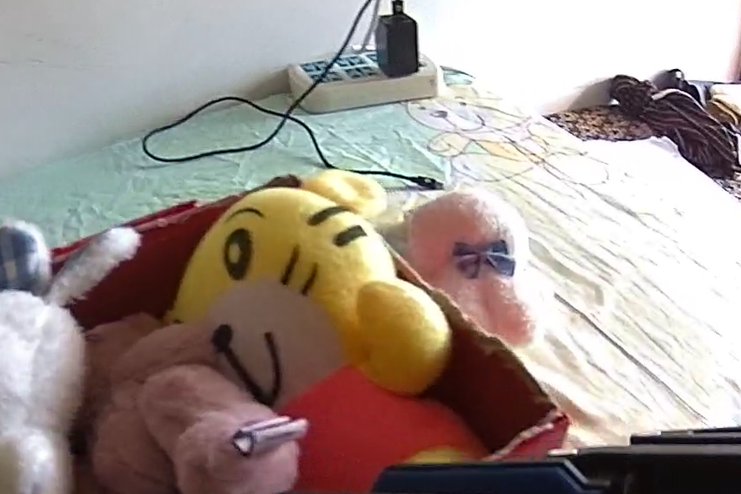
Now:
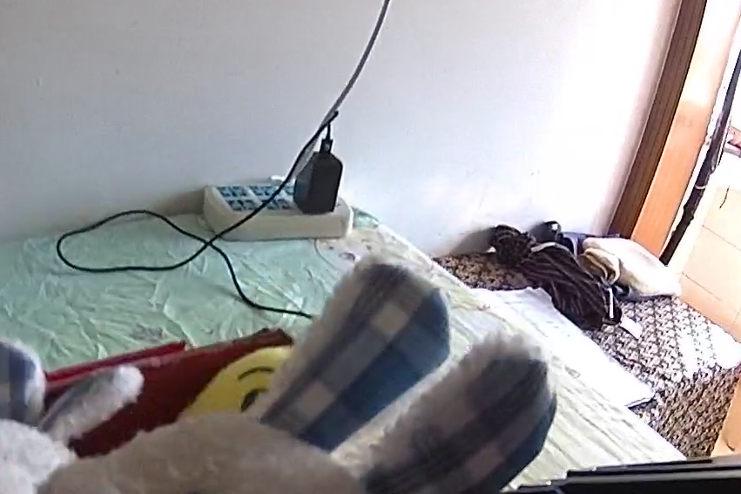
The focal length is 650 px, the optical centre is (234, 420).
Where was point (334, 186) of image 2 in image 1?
[414, 45]
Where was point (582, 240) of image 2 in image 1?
[708, 87]
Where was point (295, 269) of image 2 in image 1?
[383, 132]
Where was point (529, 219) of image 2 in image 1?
[650, 68]
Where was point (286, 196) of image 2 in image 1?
[370, 63]
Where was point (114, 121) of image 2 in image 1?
[179, 18]
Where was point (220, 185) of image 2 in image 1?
[304, 62]
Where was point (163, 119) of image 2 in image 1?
[229, 8]
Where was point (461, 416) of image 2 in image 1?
moved
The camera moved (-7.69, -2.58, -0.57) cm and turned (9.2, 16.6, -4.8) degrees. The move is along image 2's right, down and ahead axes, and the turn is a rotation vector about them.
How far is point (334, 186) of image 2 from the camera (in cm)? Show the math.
Same point in image 1: (414, 45)
Lens distortion: too large to triangulate
Depth ≈ 68.8 cm
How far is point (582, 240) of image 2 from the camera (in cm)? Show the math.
Same point in image 1: (708, 87)
Lens distortion: too large to triangulate
Depth ≈ 121.9 cm
